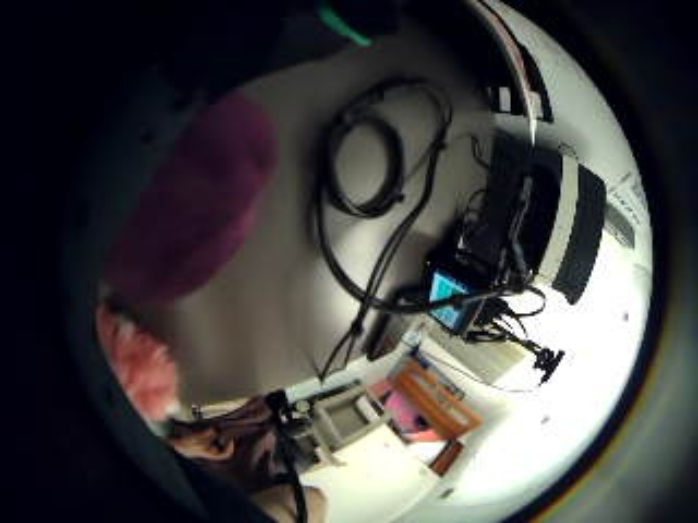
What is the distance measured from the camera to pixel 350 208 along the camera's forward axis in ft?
0.382

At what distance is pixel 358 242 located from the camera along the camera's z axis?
0.162 m

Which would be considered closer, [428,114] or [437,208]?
[428,114]

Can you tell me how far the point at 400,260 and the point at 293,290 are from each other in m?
0.137

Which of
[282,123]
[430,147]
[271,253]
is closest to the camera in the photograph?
[282,123]

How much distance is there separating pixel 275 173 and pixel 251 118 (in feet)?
0.130

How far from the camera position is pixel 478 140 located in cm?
21.7

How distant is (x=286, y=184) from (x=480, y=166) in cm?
35.6

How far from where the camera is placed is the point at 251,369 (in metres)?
0.145

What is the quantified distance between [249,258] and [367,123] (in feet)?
0.456

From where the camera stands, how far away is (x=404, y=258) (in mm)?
215

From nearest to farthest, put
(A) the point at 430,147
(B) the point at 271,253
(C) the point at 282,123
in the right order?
(C) the point at 282,123, (B) the point at 271,253, (A) the point at 430,147

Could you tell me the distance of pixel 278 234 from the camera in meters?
0.114

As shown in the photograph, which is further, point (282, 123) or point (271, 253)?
point (271, 253)

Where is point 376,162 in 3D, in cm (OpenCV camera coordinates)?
(1.9, -8.0, 13.4)

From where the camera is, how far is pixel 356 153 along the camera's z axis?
4.79 inches

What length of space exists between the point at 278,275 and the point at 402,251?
149 mm

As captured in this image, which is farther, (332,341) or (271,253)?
(332,341)

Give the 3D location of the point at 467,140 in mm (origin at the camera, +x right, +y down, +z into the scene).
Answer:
(183, -181, 197)

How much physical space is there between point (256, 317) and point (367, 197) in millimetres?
148

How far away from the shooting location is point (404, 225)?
0.477ft

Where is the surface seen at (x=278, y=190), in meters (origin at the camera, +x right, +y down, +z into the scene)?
(-0.052, -0.042, 0.102)

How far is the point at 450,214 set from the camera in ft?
0.796
